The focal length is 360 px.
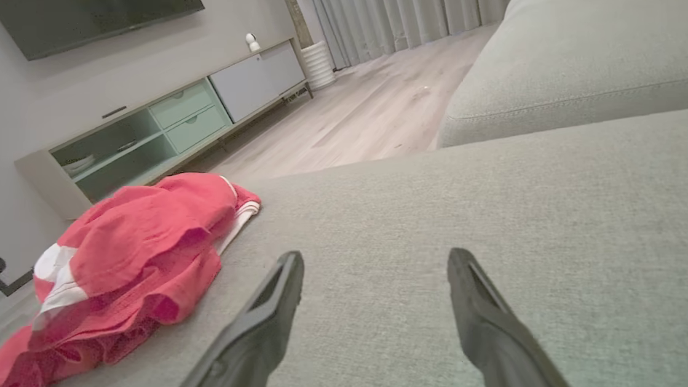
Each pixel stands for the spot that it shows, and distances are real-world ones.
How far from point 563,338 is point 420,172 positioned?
0.216 m

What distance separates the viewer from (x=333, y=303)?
0.212 m

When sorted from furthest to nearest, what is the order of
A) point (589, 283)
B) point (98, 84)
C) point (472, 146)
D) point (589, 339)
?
point (98, 84)
point (472, 146)
point (589, 283)
point (589, 339)

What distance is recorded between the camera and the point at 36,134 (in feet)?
6.241

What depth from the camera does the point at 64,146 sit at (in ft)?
5.754

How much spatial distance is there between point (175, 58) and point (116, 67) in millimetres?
411

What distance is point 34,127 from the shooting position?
189.7 cm

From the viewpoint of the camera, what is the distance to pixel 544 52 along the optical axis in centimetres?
56.6

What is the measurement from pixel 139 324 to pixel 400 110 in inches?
69.61

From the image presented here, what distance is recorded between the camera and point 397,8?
3527 millimetres

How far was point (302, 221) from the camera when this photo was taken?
0.330 metres

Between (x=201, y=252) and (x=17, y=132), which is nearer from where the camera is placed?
(x=201, y=252)

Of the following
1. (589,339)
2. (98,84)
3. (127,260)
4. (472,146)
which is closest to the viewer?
(589,339)

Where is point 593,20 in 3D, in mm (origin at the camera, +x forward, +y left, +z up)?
(608, -428, 297)

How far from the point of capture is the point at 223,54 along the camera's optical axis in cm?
291.3

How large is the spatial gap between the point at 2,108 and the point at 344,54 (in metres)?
2.946

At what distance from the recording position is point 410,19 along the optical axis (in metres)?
3.516

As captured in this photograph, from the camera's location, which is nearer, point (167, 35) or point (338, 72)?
point (167, 35)

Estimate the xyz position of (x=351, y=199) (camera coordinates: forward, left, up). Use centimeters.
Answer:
(33.2, -0.7, -0.6)

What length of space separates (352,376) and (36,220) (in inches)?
90.05

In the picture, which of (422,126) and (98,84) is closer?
(422,126)

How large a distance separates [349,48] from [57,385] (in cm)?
404.4

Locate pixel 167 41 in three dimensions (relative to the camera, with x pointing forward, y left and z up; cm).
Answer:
(254.7, 115.8, 99.2)
